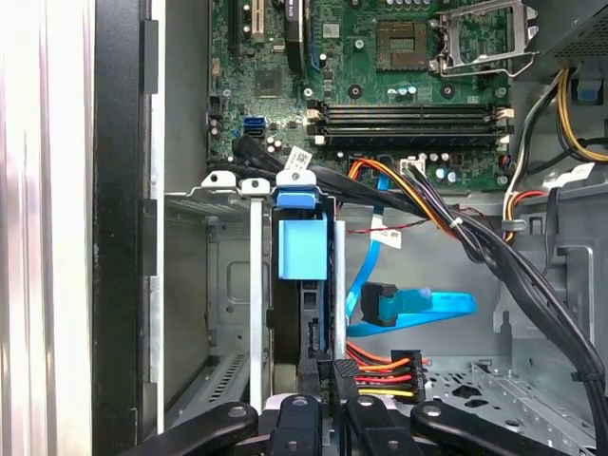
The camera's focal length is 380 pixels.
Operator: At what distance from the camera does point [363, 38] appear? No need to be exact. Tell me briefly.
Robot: Looks like 311 millimeters.
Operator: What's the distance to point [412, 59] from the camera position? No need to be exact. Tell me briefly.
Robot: About 308 millimeters.
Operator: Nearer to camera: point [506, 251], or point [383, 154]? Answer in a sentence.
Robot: Point [506, 251] is the nearer one.
